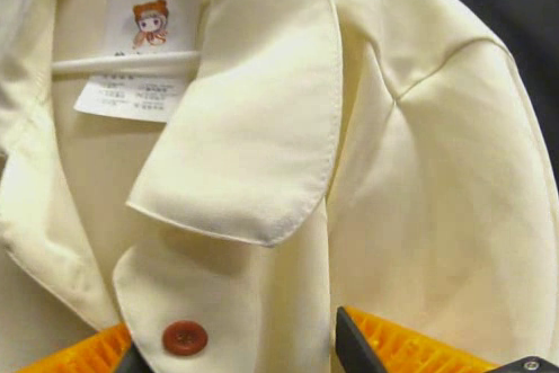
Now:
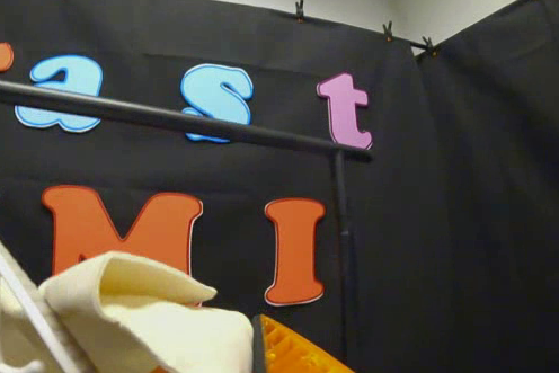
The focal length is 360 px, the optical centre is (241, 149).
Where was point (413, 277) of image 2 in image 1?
hidden
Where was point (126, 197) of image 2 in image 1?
hidden
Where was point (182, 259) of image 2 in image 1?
hidden
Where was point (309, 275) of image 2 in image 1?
hidden
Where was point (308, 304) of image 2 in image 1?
hidden
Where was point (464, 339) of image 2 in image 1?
hidden
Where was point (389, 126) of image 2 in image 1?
hidden
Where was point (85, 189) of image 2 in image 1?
hidden
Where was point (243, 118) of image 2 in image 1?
hidden
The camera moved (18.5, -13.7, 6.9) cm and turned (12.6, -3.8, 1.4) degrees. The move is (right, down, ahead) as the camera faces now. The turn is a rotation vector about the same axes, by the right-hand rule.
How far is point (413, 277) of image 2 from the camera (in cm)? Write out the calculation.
In image 1: hidden, so can't triangulate
Depth ≈ 94.7 cm
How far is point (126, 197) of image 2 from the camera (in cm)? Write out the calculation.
In image 1: hidden, so can't triangulate
Depth ≈ 82.1 cm
